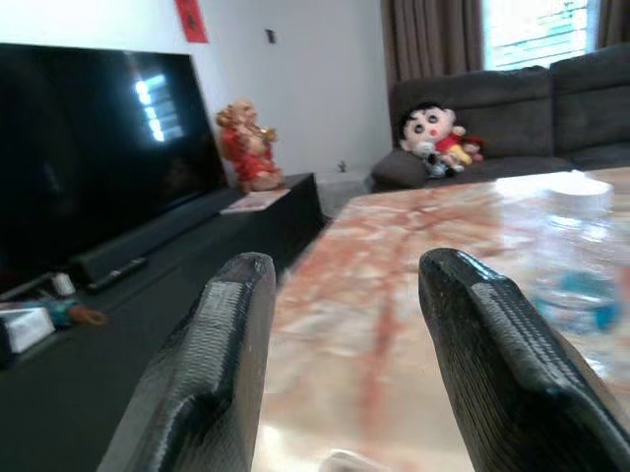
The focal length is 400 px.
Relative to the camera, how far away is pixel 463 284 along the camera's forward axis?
0.246ft

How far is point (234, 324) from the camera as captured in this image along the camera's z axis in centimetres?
6.3

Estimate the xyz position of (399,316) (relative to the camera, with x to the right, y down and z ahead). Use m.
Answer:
(0.083, 0.083, 0.407)

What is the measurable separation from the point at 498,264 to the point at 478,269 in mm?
427

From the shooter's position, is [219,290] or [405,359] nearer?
[219,290]

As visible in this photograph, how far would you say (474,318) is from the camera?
6.9 cm

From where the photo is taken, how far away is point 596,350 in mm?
279

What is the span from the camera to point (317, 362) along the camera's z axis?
365mm

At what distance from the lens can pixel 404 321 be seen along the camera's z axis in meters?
0.40

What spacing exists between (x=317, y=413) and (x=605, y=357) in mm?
217

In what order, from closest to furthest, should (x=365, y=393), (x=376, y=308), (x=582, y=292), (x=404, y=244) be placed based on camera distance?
(x=582, y=292)
(x=365, y=393)
(x=376, y=308)
(x=404, y=244)

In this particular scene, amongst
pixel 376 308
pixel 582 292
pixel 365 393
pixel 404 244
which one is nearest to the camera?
pixel 582 292

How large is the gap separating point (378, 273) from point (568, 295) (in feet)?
0.85

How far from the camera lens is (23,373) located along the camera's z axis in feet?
2.62

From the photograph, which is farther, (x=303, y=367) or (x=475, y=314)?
(x=303, y=367)

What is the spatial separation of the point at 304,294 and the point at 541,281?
11.09 inches

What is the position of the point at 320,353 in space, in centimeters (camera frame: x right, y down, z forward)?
(0.3, 11.1, 37.7)

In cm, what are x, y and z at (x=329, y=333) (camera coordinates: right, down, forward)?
(1.2, 10.0, 40.4)

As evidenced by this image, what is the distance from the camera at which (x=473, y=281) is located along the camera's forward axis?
0.244 feet

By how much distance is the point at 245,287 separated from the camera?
7.1 cm

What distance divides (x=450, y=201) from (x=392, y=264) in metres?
0.27

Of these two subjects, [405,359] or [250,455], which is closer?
[250,455]

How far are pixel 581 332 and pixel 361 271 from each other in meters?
0.28
